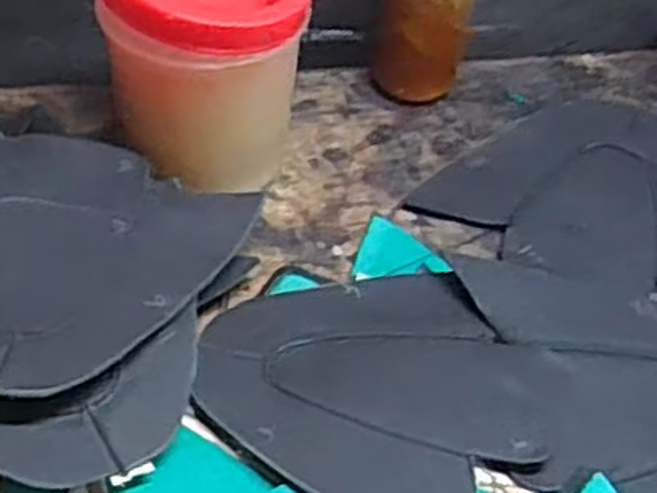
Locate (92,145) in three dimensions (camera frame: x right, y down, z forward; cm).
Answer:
(-14.6, -6.2, 59.5)

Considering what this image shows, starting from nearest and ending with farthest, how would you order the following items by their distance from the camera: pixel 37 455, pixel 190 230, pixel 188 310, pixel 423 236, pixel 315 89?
pixel 37 455, pixel 188 310, pixel 190 230, pixel 423 236, pixel 315 89

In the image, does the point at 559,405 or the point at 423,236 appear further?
the point at 423,236

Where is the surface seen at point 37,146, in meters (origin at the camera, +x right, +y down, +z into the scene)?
(-0.174, -0.060, 0.576)

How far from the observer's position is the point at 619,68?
0.772m

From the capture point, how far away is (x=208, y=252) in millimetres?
533

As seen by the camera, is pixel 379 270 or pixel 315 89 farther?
pixel 315 89

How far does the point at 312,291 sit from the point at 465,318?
0.290 ft

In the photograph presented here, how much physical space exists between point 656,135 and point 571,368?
0.261 metres

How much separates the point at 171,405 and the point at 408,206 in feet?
0.773

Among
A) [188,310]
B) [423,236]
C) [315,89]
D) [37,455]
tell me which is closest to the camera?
[37,455]

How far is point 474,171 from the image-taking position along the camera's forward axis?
0.660 m

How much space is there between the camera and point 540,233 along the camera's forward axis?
62.7 centimetres

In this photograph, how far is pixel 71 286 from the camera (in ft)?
1.640

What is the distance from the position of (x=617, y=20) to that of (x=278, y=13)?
345 mm

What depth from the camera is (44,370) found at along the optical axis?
449 millimetres

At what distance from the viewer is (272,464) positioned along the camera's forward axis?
1.478ft

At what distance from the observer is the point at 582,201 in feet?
2.127

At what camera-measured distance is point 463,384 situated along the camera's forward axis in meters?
0.490

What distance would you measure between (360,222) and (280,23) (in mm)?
139

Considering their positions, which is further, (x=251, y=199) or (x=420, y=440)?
(x=251, y=199)

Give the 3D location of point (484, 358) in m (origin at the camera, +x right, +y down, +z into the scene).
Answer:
(0.081, 0.059, 0.508)

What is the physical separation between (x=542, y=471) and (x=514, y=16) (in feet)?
1.381
